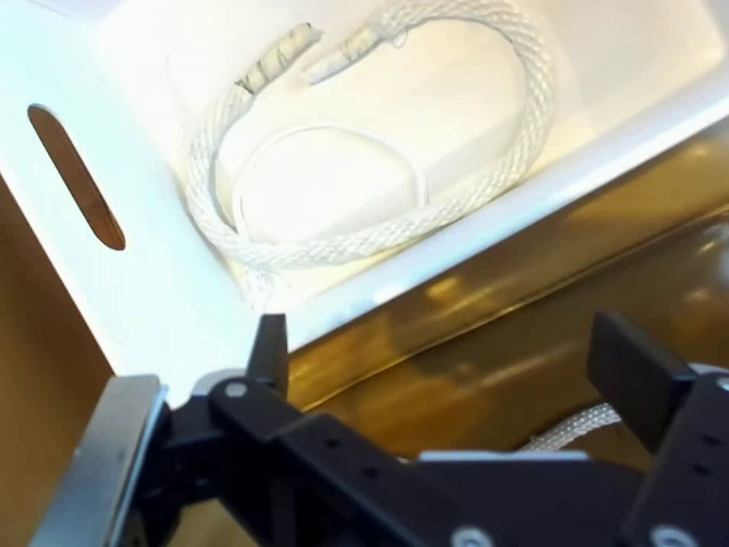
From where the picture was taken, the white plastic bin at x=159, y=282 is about 35cm away.
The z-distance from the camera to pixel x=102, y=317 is 28cm.
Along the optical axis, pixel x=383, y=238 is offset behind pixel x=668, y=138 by 17cm.
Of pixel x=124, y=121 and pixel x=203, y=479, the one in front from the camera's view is pixel x=203, y=479.
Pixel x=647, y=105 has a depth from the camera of 35cm.
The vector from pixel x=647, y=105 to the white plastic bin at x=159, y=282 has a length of 32cm.
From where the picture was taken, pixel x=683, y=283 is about 38cm away.
